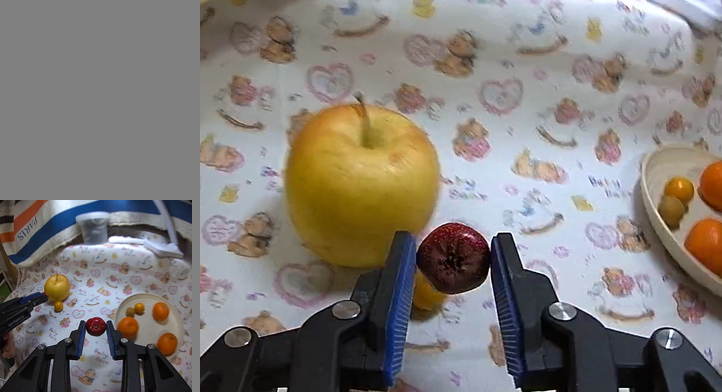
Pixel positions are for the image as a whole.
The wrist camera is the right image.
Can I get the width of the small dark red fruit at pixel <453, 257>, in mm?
I'd estimate 25 mm.

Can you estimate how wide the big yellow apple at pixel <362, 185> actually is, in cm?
7.9 cm, roughly.

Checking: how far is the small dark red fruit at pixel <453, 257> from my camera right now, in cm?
Around 12.1 cm.

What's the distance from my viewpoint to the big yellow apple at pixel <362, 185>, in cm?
Estimated at 16.1 cm.

